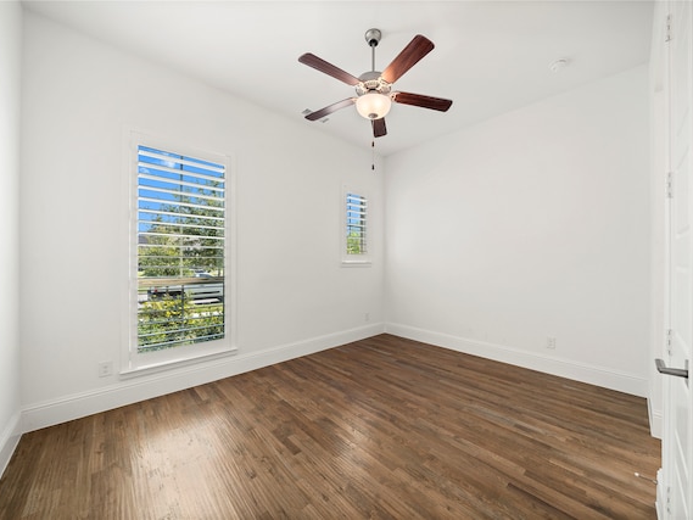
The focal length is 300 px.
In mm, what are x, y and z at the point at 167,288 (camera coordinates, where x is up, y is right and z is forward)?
(-270, -1710, 2953)

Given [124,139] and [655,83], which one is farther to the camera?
[124,139]

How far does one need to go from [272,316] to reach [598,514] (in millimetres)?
3249

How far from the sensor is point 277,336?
379cm

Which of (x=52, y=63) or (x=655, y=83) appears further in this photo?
(x=52, y=63)

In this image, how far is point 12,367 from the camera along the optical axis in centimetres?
218

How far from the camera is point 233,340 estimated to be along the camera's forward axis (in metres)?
3.39

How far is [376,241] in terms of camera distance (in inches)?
201

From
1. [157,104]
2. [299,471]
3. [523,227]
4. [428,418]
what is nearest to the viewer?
[299,471]

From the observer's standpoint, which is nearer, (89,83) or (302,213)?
(89,83)

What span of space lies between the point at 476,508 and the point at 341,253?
135 inches

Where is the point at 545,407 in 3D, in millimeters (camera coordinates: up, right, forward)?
(-1289, 1746, 2492)

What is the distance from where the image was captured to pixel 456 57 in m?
2.64

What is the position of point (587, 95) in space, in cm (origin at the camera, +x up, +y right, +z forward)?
(172, 254, 296)

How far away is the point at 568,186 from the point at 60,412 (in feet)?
16.8

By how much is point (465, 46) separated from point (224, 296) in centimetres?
337

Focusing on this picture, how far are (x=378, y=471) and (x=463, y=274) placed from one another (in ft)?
9.55

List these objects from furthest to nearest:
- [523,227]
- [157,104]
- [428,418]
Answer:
[523,227] → [157,104] → [428,418]

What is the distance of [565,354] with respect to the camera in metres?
3.12

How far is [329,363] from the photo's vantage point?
3718mm

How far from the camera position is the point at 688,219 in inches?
33.5

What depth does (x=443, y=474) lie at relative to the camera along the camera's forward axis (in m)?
1.75

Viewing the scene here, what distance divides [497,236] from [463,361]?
165 cm
